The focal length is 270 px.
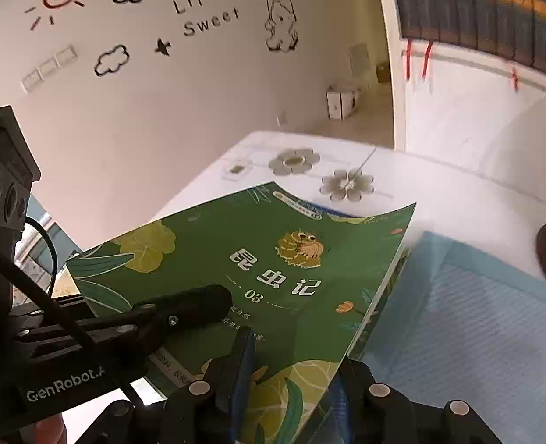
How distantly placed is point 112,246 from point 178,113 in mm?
1263

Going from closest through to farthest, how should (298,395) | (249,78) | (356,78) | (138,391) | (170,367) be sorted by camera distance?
(298,395)
(170,367)
(138,391)
(249,78)
(356,78)

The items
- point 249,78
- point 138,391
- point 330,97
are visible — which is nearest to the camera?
point 138,391

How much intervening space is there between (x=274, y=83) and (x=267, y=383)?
1.854m

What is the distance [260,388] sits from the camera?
3.71 inches

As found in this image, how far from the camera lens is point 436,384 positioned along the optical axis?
0.151 metres

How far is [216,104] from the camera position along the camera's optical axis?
1.374 metres

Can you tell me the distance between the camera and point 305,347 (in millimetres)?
107

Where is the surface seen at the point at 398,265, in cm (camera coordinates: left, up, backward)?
(-12.3, -4.0, -24.2)

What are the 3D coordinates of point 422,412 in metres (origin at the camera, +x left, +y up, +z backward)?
(-0.044, -0.054, -0.056)

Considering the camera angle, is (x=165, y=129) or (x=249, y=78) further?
(x=249, y=78)

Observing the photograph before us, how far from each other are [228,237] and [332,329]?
106 mm

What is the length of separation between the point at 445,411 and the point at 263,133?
0.571 meters

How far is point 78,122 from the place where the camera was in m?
0.859

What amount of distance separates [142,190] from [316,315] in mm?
1270

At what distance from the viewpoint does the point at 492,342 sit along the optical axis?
156 mm

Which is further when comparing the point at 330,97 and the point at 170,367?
the point at 330,97

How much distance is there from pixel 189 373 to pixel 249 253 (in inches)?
3.65

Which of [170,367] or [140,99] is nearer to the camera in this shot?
[170,367]

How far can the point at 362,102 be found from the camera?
2.426 meters

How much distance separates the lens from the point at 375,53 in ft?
8.443

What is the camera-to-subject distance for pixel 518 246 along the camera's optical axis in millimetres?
218

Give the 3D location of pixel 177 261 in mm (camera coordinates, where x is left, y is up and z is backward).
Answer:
(60, -24, -162)
